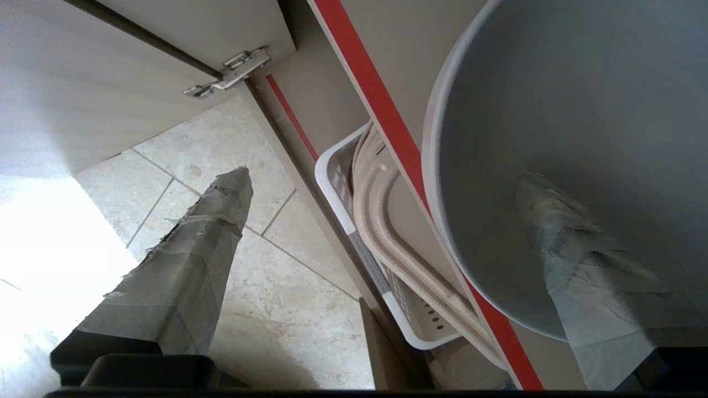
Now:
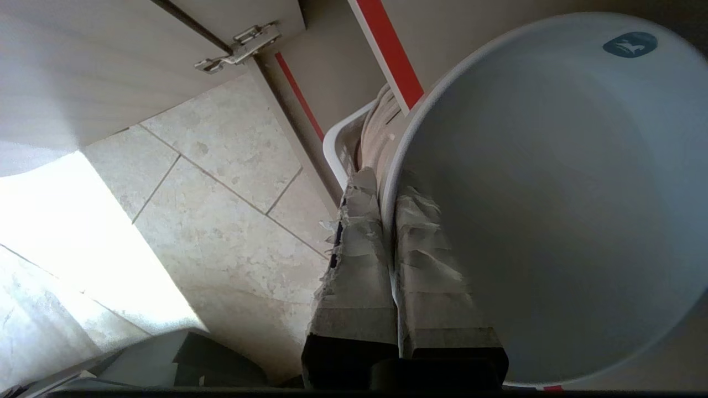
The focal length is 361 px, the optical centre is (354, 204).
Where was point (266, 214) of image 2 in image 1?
[262, 235]
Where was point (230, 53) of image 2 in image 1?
[220, 78]
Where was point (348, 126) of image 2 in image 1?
[341, 149]
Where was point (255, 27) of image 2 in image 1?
[245, 53]
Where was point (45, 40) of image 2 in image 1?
[27, 79]
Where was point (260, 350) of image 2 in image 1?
[258, 373]
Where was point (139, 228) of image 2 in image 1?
[133, 252]
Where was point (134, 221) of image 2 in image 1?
[128, 245]
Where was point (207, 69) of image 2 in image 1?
[197, 95]
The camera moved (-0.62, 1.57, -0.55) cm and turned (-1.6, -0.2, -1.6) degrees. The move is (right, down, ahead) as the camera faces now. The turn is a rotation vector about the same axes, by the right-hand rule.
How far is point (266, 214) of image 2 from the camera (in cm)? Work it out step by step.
In image 1: (262, 235)
Lens distortion: small
Without the rotation = (262, 235) rotated by (1.6, 0.2, 1.6) degrees = (263, 222)
Parallax in y = 222 − 214 = 8 px, too small to triangulate
Depth by eye ≈ 67.5 cm
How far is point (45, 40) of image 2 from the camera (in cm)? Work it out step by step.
In image 1: (27, 79)
Lens distortion: small
Without the rotation = (27, 79) rotated by (1.6, 0.2, 1.6) degrees = (30, 59)
Parallax in y = 59 − 40 = 19 px
Pixels from centre = 59 − 204 = -145 px
Depth = (focal length × move down − pixels from centre × move ahead) ÷ parallax = (361 × 1.57 − (-145) × (-0.55)) ÷ 19 = (566.77 − 79.75) ÷ 19 = 487.02 ÷ 19 = 25.6 cm
